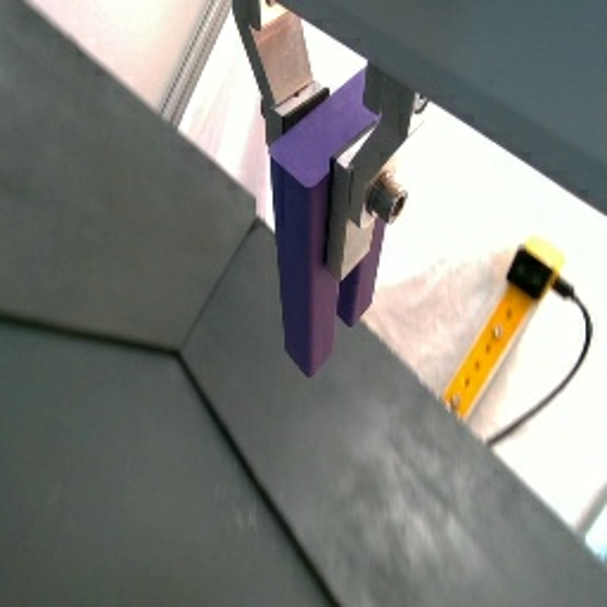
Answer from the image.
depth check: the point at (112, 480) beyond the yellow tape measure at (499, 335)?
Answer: no
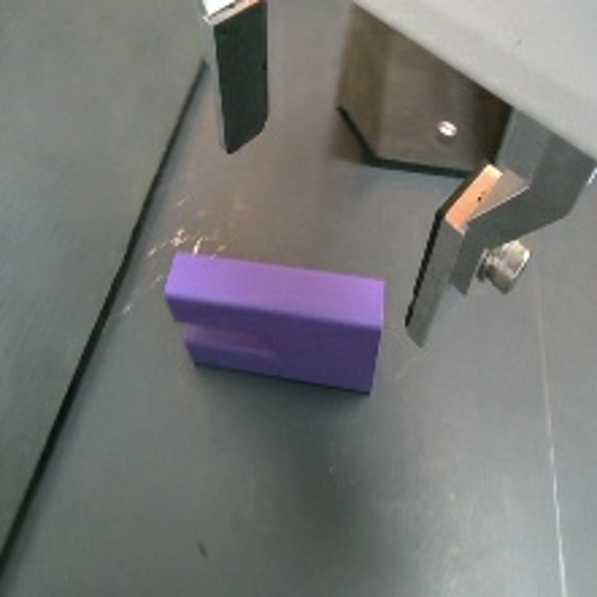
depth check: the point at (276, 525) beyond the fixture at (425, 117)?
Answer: no
